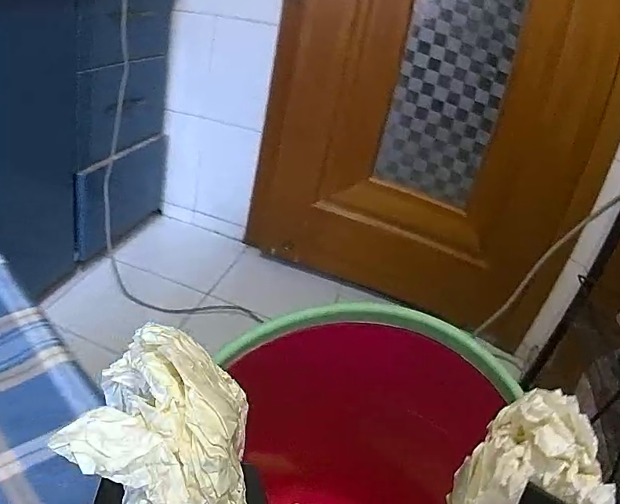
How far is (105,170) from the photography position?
1.086 metres

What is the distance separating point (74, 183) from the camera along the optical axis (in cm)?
99.3

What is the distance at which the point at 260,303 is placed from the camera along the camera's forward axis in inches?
47.90

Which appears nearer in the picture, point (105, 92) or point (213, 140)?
point (105, 92)

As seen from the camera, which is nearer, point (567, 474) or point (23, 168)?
point (567, 474)

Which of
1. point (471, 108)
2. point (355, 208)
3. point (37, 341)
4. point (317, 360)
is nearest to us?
point (37, 341)

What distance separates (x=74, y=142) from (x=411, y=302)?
0.950 meters

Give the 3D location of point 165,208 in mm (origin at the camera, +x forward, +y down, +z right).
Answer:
(1459, -141, -440)

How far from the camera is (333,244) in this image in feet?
4.299

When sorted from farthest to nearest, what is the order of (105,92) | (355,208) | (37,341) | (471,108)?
1. (355,208)
2. (471,108)
3. (105,92)
4. (37,341)

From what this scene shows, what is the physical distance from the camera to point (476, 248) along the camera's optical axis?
1.227 metres

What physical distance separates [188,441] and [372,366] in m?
0.279

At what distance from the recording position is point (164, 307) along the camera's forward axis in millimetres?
1111

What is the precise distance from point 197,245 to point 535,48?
3.484 feet

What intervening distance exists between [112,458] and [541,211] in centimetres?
124.4

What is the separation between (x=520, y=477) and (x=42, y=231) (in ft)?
3.375

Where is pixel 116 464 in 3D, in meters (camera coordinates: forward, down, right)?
(0.083, 0.041, -0.037)

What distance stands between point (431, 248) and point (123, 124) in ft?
2.731

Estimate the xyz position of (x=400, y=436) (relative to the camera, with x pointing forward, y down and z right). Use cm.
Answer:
(37.5, 14.6, 8.0)

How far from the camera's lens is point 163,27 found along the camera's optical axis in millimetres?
1129

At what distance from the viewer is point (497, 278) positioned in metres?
1.245

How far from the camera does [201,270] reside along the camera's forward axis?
127.2 cm

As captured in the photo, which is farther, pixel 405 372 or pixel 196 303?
pixel 196 303
